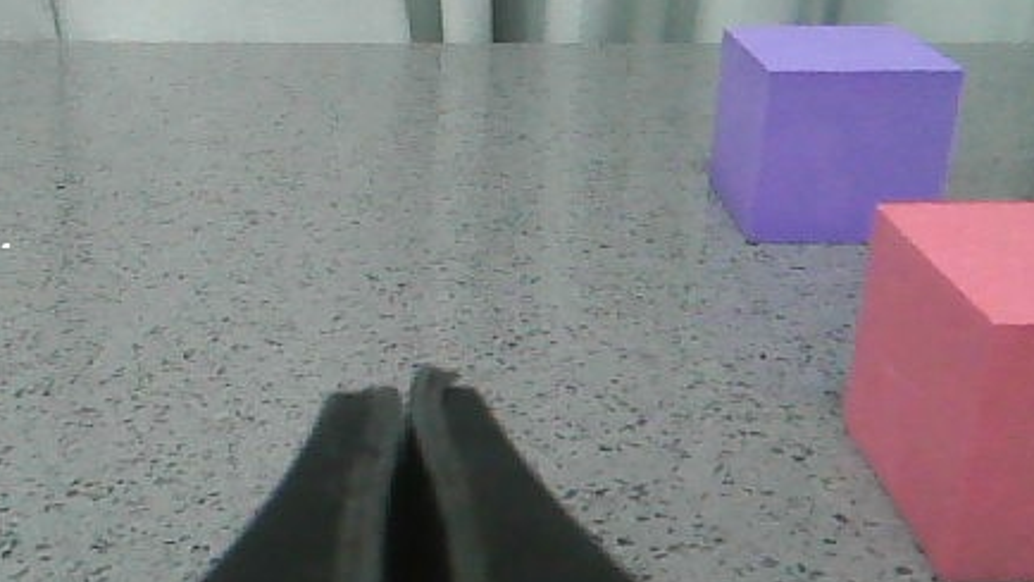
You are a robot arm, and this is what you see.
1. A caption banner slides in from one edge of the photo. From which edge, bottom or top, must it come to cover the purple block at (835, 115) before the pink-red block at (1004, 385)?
top
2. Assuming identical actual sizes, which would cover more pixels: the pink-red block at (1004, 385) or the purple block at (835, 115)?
the pink-red block
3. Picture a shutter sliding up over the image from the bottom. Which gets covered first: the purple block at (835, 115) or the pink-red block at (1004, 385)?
the pink-red block
